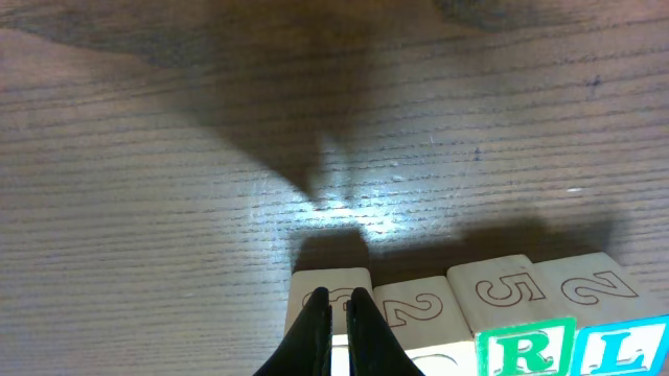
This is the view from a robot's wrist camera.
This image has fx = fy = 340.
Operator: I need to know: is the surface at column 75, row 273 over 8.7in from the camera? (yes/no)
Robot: No
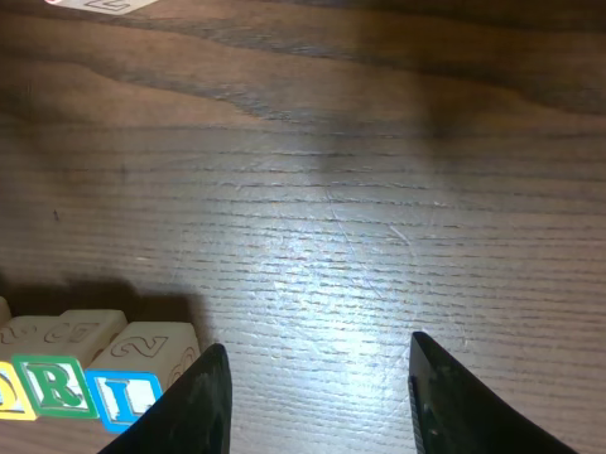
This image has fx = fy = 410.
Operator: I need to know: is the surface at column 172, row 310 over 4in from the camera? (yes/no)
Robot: Yes
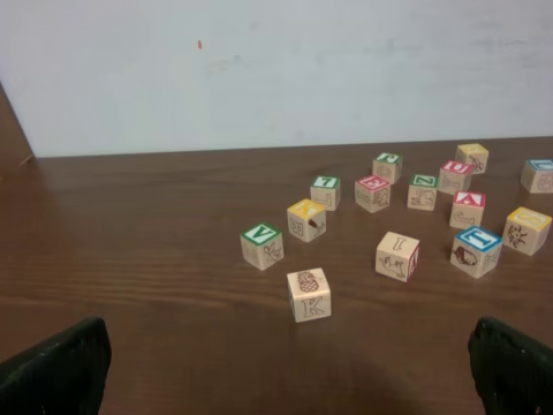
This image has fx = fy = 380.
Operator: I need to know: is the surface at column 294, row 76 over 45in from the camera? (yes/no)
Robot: No
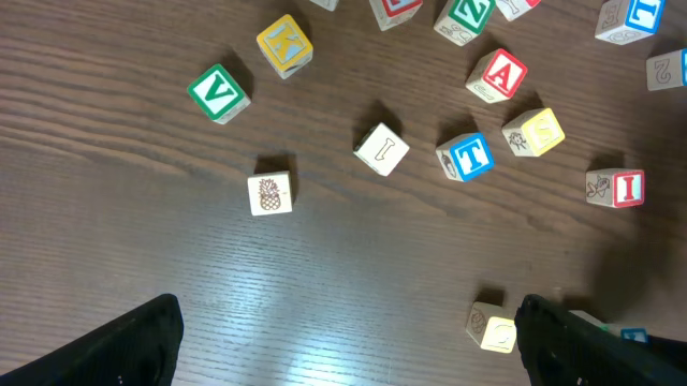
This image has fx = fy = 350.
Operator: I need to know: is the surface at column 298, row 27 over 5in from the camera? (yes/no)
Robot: Yes
